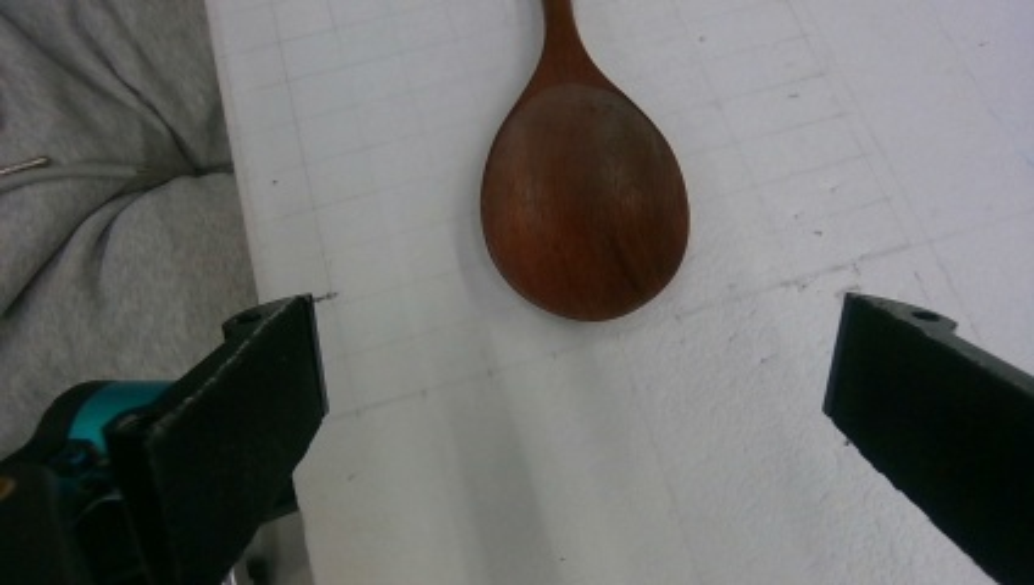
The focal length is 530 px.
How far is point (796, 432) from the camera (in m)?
0.183
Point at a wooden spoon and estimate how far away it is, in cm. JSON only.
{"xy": [584, 188], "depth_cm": 19.0}
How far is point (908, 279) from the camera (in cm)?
19.6
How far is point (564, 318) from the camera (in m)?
0.192
